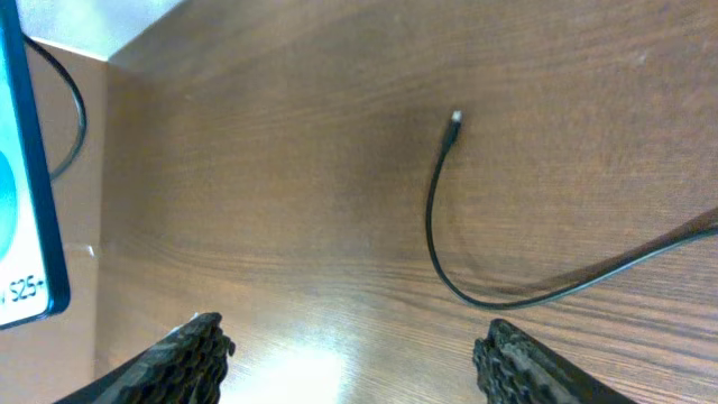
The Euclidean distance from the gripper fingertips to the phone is 14.7 cm.
